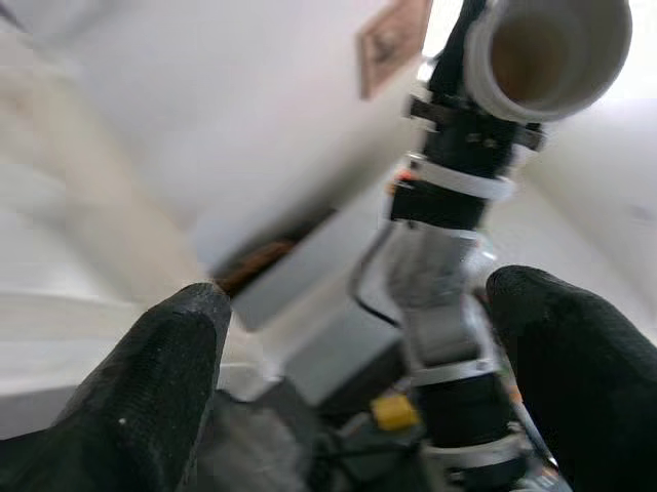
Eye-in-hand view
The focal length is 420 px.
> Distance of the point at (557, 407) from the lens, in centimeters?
7.3 centimeters.
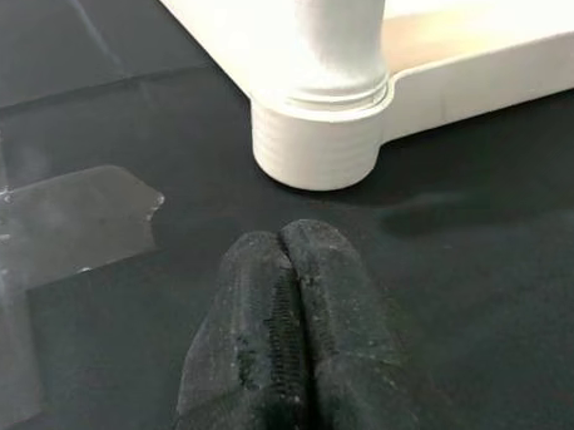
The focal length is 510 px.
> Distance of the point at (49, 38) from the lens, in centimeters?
29.1 centimeters.
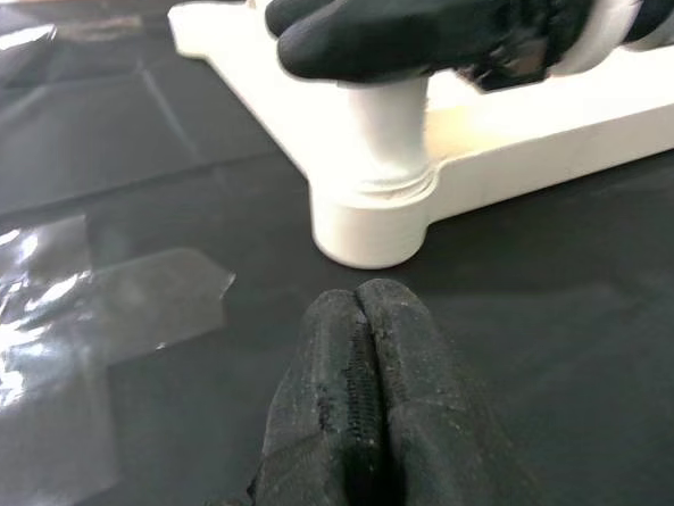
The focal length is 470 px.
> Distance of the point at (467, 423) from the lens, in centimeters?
6.0 centimeters.
